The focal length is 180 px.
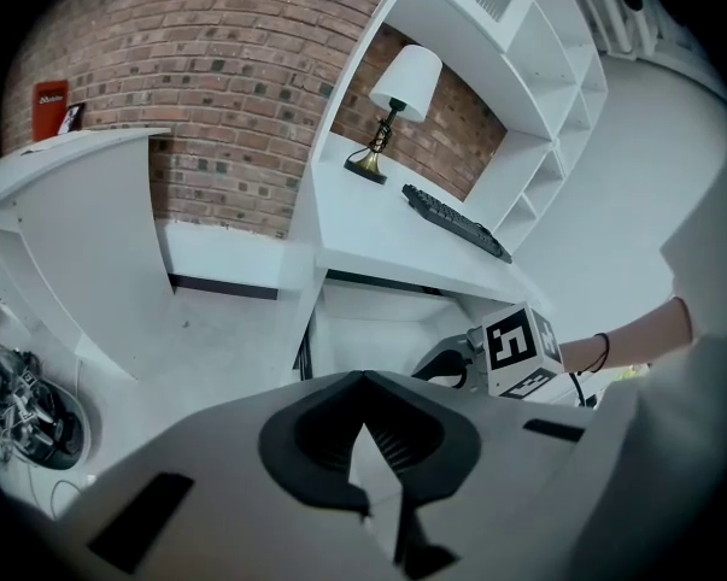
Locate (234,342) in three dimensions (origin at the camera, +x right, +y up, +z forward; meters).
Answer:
(-0.587, -0.244, 0.715)

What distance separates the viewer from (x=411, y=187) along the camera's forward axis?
381mm

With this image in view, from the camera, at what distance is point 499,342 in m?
0.161

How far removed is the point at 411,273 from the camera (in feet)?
0.464

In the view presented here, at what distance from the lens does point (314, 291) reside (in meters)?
0.155

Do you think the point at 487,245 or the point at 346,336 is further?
the point at 487,245

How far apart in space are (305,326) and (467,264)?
221 millimetres

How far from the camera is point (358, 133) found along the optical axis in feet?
1.747

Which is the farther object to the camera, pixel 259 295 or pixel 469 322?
pixel 259 295

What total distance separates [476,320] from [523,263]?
0.753 meters

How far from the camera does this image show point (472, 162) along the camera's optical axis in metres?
0.694

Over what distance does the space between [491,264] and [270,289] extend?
96.1cm

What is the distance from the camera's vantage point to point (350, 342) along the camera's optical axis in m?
0.300

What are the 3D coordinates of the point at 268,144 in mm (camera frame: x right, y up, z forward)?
(-331, 509, 482)

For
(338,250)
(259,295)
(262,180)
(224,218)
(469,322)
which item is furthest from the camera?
(259,295)

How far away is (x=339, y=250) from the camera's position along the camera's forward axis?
11.3cm

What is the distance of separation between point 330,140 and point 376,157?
6.87 inches

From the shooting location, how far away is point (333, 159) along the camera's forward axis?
471 mm

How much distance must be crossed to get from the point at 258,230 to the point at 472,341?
2.780 feet

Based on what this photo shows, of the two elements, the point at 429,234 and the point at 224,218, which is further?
the point at 224,218

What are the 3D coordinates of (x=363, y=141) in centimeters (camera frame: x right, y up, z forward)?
(0.2, 55.3, 55.8)

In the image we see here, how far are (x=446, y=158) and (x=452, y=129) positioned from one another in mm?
131

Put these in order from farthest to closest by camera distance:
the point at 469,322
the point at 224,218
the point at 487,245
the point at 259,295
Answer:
the point at 259,295
the point at 224,218
the point at 487,245
the point at 469,322
